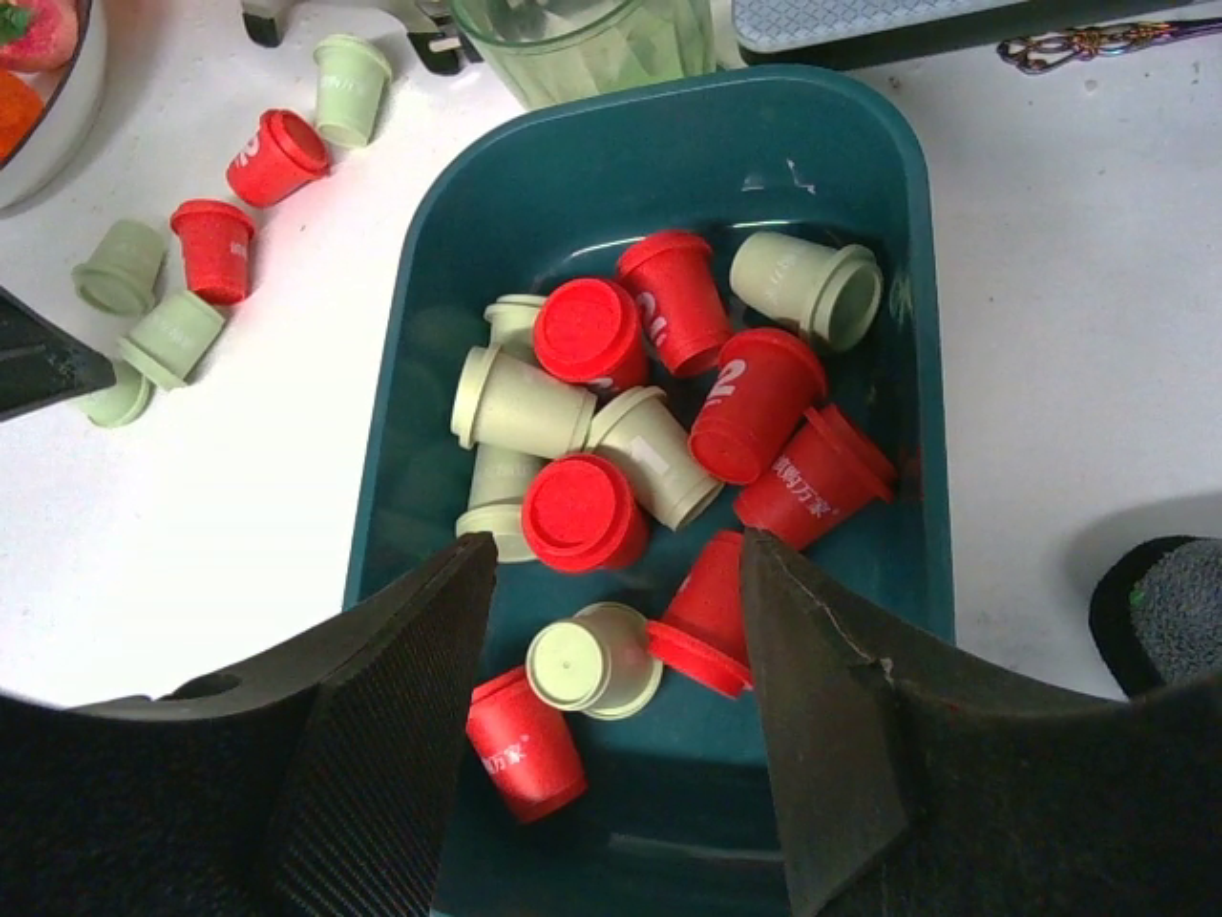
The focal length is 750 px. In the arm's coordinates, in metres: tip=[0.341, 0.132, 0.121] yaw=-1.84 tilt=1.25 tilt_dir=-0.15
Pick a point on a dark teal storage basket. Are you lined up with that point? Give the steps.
Dark teal storage basket: at (722, 157)
Going straight down, the gripper lands at: (692, 611)
Gap right in the image ≈ 0.019 m
Gap up in the image ≈ 0.150 m
Image right, in the arm's axes = (cos(yaw), sin(yaw)) = (cos(-1.84), sin(-1.84)) = (-0.266, -0.964)
Image up, in the arm's axes = (-sin(yaw), cos(yaw)) = (0.964, -0.266)
Move = gap right * image right + gap up * image up = 0.019 * (-0.266, -0.964) + 0.150 * (0.964, -0.266) = (0.140, -0.058) m
New position = tip + move = (0.341, 0.132) + (0.140, -0.058) = (0.481, 0.074) m
Length of the move = sqrt(0.140^2 + (-0.058)^2) = 0.152 m
Lined up (within 0.02 m)? 0.152 >= 0.02, so no
